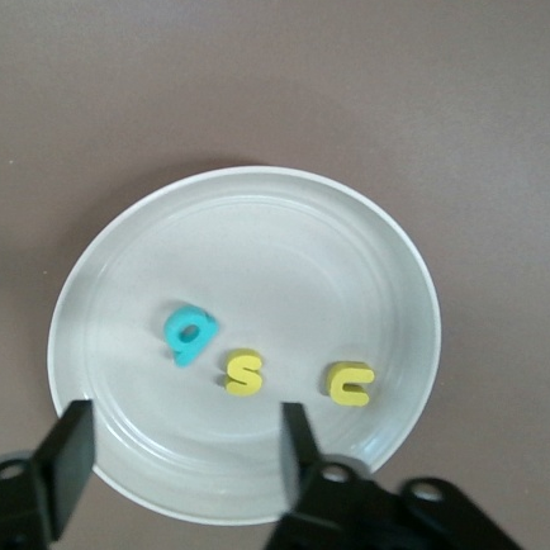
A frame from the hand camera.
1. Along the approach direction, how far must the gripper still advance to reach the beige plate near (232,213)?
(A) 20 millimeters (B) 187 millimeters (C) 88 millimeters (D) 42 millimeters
C
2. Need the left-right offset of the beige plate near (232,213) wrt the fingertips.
right: 17 millimeters
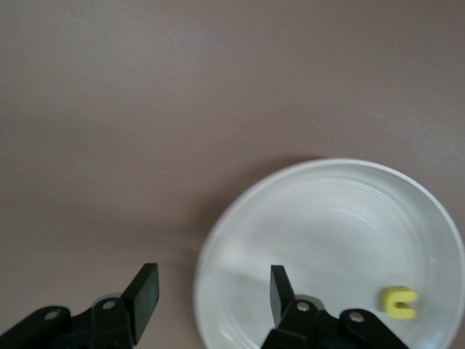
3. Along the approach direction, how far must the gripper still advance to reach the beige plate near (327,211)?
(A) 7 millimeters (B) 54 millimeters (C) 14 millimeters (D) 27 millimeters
B
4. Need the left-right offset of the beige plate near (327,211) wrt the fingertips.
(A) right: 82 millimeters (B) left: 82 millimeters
A
